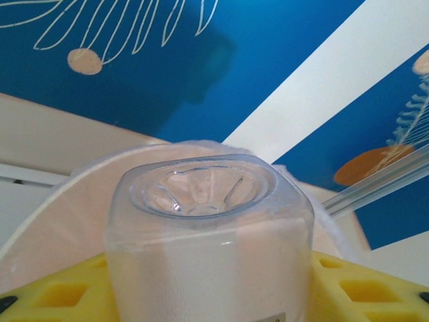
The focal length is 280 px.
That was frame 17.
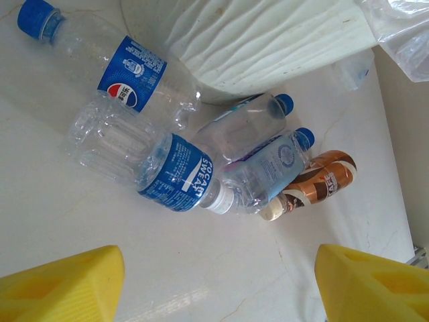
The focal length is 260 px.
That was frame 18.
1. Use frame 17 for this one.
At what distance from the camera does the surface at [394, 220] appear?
The surface at [394, 220] sits 59.8cm from the camera.
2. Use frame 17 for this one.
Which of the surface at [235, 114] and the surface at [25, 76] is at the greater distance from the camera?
Between the surface at [235, 114] and the surface at [25, 76], the greater distance from the camera belongs to the surface at [235, 114].
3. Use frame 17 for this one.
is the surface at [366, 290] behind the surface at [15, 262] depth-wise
no
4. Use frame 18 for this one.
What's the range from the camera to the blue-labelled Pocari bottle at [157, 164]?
The distance from the camera to the blue-labelled Pocari bottle at [157, 164] is 21.5cm.
